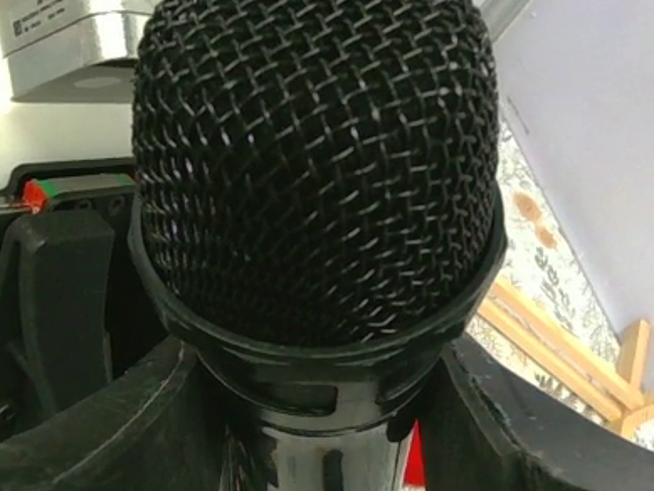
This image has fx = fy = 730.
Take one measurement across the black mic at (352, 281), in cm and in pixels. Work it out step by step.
Actual span ≈ 4.5 cm
Endpoints: (145, 281), (490, 281)
Apparent span = 490 − 145 = 345 px
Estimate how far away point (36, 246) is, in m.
0.154
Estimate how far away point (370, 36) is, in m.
0.080
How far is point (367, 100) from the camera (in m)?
0.079
